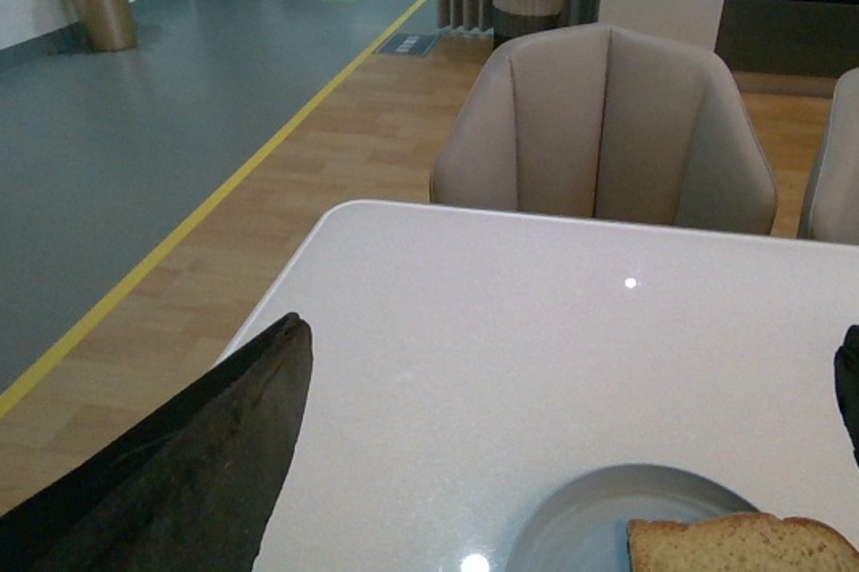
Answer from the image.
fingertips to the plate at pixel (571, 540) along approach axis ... 7 inches.
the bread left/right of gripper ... Right.
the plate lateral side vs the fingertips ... Right.
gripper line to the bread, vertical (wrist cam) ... Down: 12 inches.
